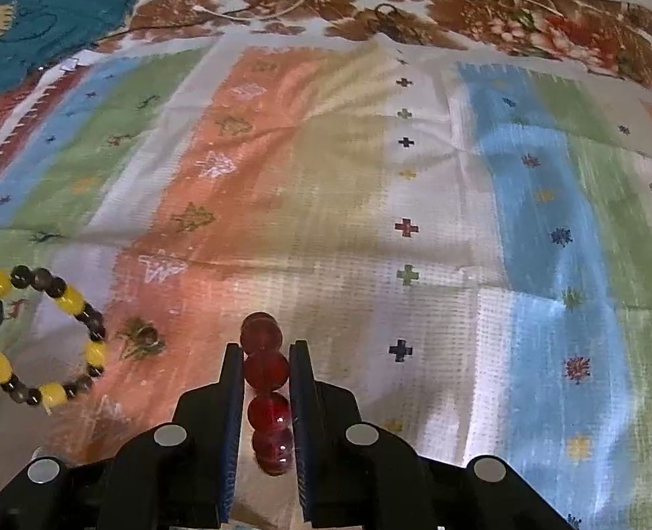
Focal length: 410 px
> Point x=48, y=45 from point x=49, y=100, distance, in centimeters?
The distance is about 22 cm.
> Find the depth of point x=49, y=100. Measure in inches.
The camera is 21 in from point x=49, y=100.
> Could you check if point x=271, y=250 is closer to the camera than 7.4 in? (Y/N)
N.
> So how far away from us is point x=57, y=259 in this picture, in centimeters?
Point x=57, y=259 sits about 31 cm away.
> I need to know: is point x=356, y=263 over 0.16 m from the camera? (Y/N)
Y.
